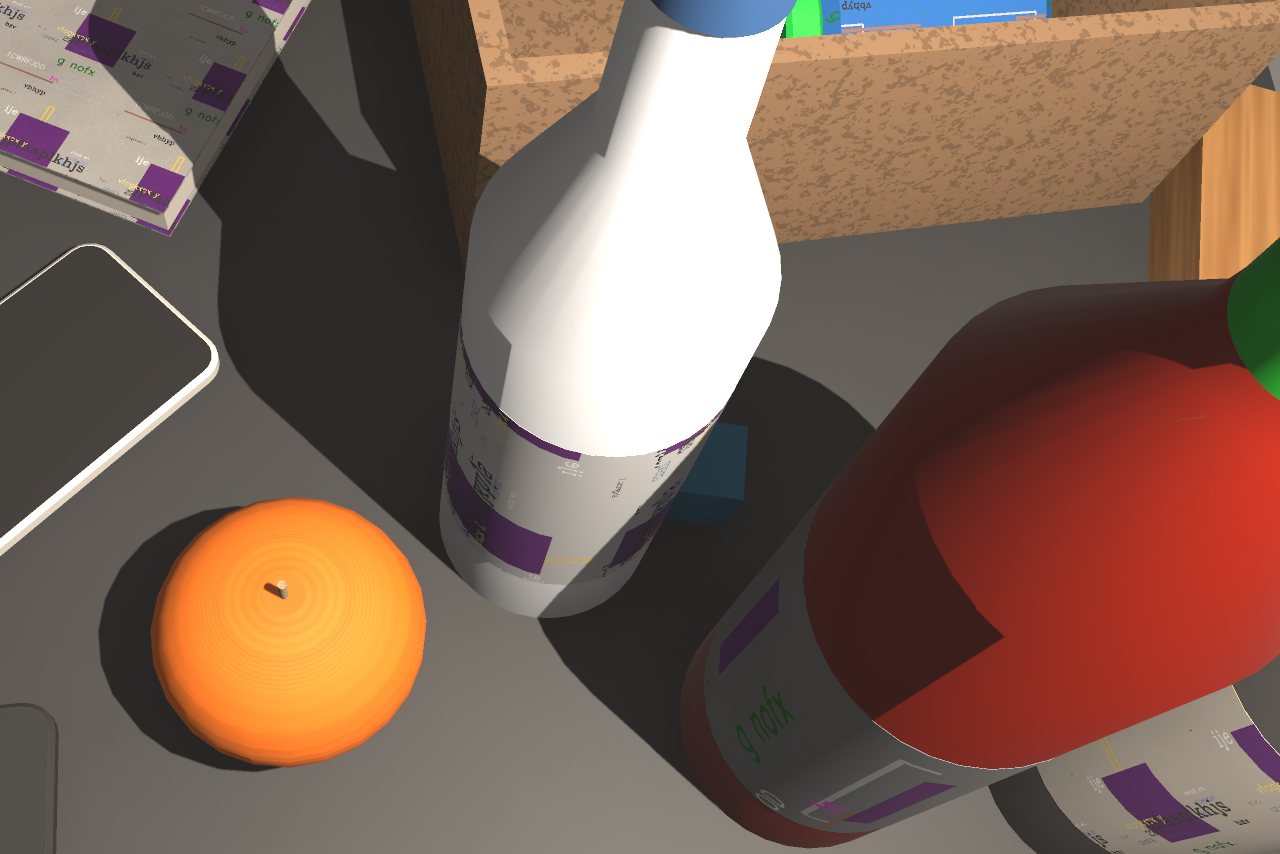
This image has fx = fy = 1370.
Distance of point (x=415, y=608) from the lens in inches? Return JSON.
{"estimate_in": 16.6}
distance point (x=415, y=608) and point (x=580, y=222)
Use inches. Return JSON.
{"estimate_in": 6.8}
distance from point (x=20, y=330) to point (x=901, y=191) in inches? Return JSON.
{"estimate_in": 13.1}
I want to know how far point (x=927, y=30) is from point (x=1143, y=812). Use inches. Return JSON.
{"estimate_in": 10.2}
Who is nearer to the camera, point (x=901, y=191) or point (x=927, y=30)? Return JSON.
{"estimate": "point (x=927, y=30)"}
Point (x=580, y=222) is how far from the camera in inches? Return JSON.
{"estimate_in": 11.4}
whats closer to the camera point (x=77, y=73) or point (x=1143, y=812)
Return JSON.
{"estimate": "point (x=1143, y=812)"}
